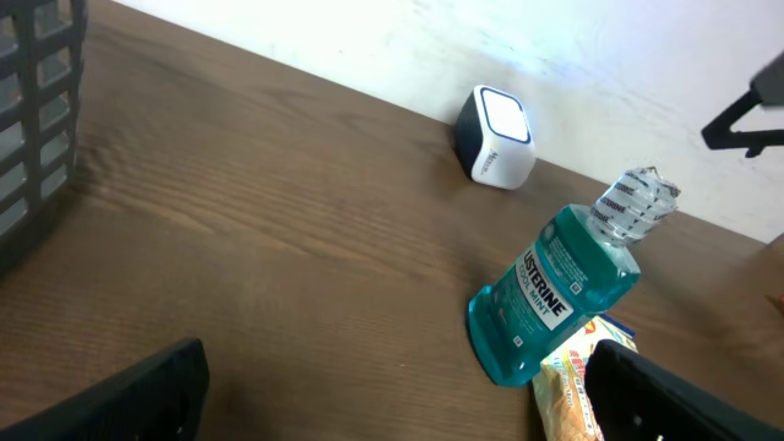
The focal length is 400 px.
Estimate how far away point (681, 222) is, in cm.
75.2
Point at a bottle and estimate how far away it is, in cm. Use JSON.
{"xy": [570, 276], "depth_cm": 24.4}
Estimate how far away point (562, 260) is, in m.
0.25
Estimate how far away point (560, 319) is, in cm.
25.2
